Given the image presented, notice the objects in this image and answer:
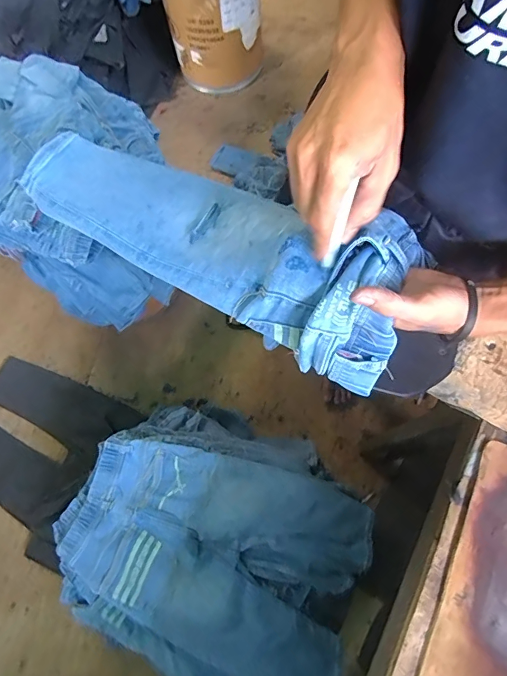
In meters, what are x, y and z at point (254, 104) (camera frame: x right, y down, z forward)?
(0.005, -0.880, 1.589)

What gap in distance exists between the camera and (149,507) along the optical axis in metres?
0.84

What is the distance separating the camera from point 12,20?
45.05 inches

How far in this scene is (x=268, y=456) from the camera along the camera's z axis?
2.937 ft

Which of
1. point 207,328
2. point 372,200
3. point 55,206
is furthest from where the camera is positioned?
point 207,328

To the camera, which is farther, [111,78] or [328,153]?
[111,78]

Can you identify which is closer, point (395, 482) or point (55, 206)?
point (55, 206)

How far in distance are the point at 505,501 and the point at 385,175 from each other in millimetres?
354

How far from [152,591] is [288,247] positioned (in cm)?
70.4

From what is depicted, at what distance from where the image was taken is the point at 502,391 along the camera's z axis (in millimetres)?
457

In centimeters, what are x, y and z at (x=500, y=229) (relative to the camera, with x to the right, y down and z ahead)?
(20.7, -9.1, 35.3)

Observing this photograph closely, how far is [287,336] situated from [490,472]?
0.26m

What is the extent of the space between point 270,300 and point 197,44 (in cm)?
141.9

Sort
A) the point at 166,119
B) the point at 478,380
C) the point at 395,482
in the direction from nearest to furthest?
the point at 478,380 < the point at 395,482 < the point at 166,119

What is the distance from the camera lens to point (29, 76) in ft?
2.88

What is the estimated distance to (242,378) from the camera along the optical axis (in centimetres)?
131.0

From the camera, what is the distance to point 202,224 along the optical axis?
1.677 feet

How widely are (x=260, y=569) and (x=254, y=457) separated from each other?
8.01 inches

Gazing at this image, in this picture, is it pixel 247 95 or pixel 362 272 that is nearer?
pixel 362 272

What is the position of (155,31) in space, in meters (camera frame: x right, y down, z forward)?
(-0.354, -1.106, 1.522)

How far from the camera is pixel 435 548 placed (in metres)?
0.43

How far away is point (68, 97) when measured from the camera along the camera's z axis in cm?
85.1

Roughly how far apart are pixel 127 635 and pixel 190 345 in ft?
2.57
